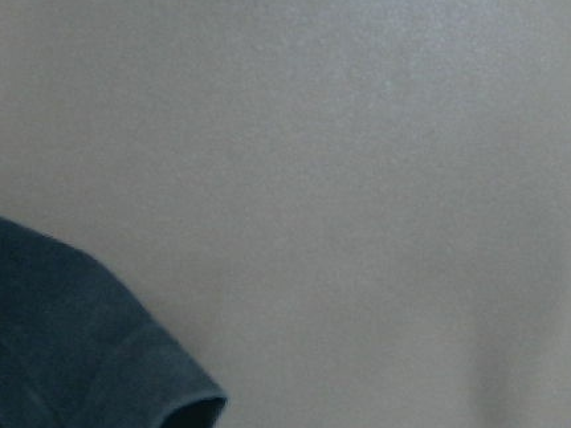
The picture puts pixel x=378, y=363 at a depth of 17 cm.
Weighing pixel x=484, y=237 against pixel x=110, y=351 for camera distance, the nearer is pixel x=110, y=351.
With pixel x=86, y=382 set to zero depth, pixel x=539, y=419 sits at 4 cm.
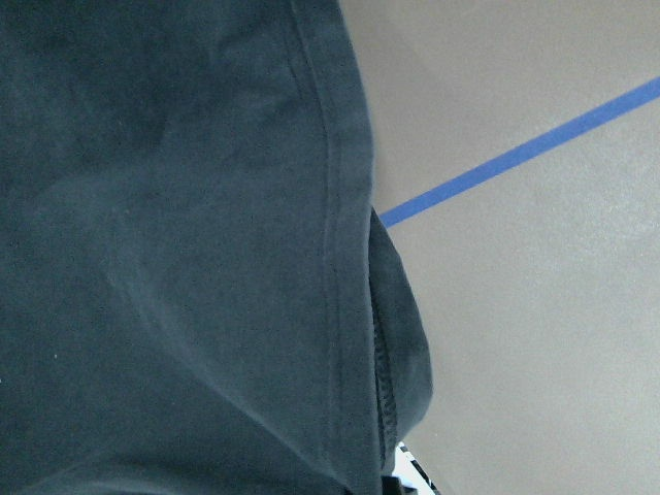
The picture puts pixel x=457, y=277 at a depth of 30 cm.
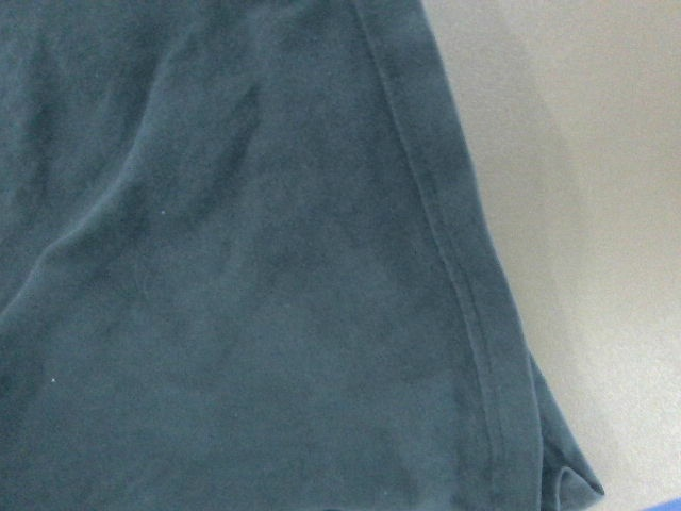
The picture puts pixel x=665, y=144 at a depth of 18 cm.
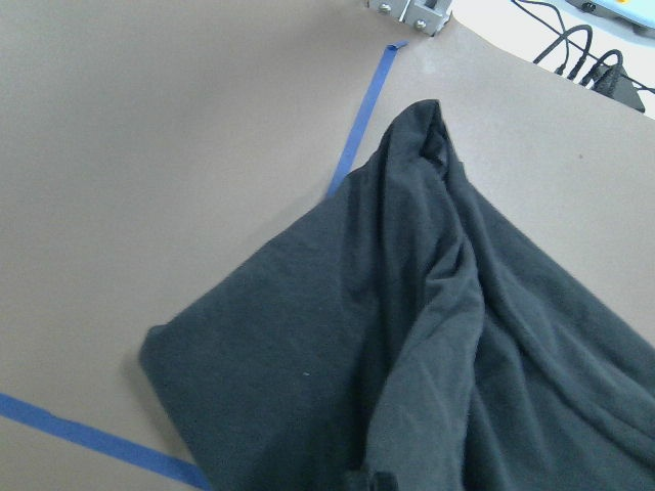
The picture puts pixel x=526, y=466 at a depth of 27 cm.
